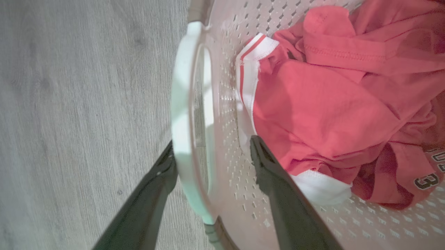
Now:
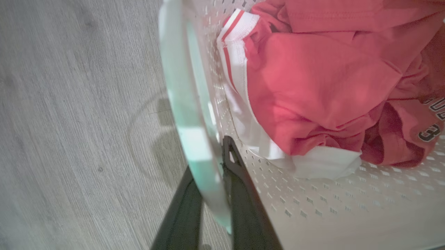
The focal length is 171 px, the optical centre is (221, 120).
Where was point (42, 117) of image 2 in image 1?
[71, 126]
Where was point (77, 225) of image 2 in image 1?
[83, 241]
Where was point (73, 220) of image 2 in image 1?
[81, 235]
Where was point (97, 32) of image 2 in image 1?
[146, 51]
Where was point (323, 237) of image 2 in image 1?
out of view
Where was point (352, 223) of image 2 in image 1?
out of view
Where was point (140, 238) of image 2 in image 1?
out of view
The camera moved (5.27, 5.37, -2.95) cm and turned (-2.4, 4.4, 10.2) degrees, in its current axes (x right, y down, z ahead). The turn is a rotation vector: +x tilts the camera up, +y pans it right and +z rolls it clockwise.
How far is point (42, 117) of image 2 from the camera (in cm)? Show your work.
Match in image 1: (71, 126)
Lens distortion: too large to triangulate
Estimated depth ≈ 30.1 cm
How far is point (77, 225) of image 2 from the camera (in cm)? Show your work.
Match in image 1: (83, 241)
Lens distortion: too large to triangulate
Estimated depth ≈ 34.4 cm
